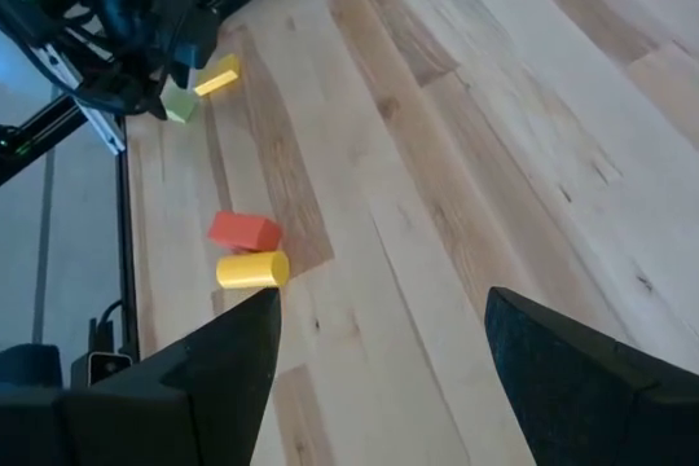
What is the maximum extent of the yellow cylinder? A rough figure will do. about 67 mm
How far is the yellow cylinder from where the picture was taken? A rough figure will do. about 369 mm
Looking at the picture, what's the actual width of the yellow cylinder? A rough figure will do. about 29 mm
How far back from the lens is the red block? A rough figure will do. about 382 mm
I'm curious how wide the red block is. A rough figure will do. about 33 mm
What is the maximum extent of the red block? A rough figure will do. about 70 mm
